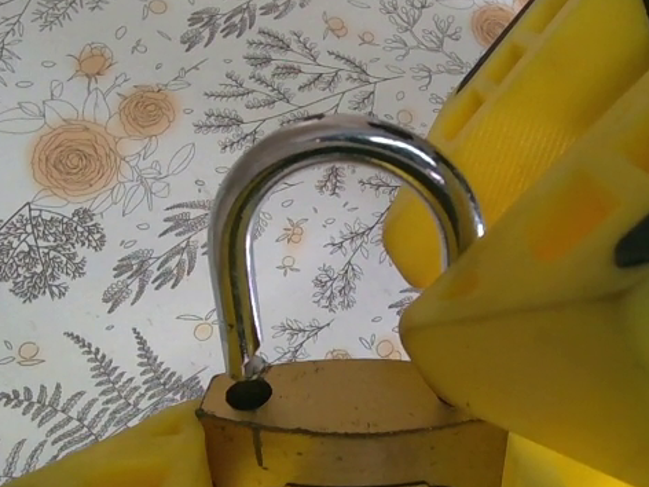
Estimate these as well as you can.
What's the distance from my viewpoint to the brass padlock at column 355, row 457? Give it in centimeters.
7.3 centimeters

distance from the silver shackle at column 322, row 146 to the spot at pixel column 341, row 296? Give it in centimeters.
20.6 centimeters

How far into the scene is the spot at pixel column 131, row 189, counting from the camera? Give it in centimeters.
26.4 centimeters

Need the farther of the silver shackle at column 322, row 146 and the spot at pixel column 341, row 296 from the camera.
The spot at pixel column 341, row 296

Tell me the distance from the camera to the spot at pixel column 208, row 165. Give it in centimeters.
27.4 centimeters

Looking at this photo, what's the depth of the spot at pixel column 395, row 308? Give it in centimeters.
27.1 centimeters

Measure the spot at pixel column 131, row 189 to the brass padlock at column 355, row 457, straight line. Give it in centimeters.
22.2 centimeters

